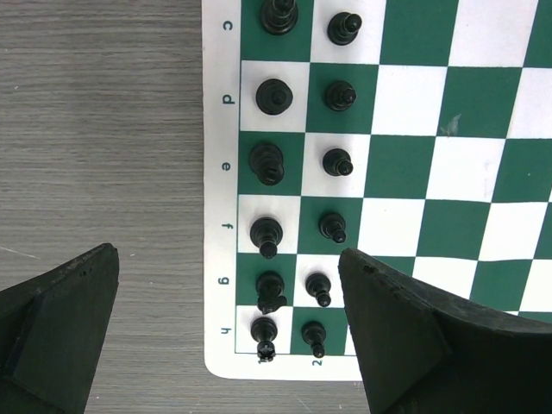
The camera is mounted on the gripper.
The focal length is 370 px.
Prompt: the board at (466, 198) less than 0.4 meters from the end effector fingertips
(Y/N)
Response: Y

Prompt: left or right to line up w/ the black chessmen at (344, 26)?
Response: right

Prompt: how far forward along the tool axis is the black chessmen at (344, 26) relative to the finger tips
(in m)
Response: 0.100

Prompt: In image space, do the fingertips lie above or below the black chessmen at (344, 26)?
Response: below

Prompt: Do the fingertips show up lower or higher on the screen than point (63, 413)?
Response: higher

